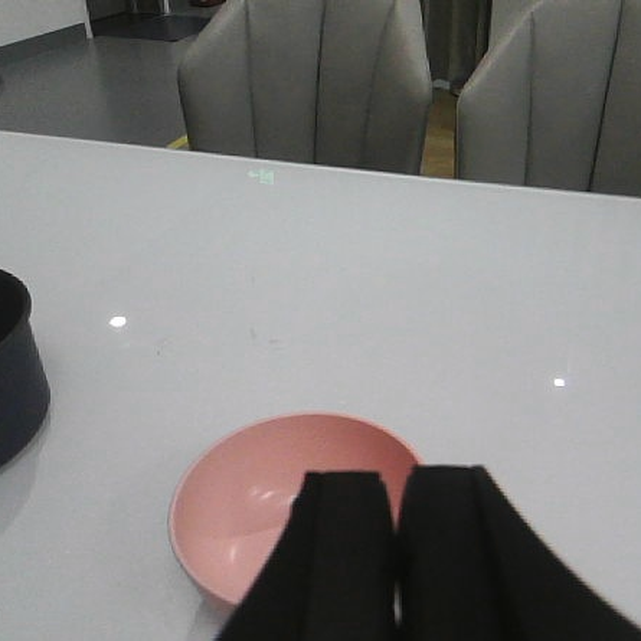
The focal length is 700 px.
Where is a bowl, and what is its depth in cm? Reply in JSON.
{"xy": [231, 503], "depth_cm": 39.4}
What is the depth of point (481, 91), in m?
1.112
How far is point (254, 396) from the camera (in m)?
0.527
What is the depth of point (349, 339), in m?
0.591
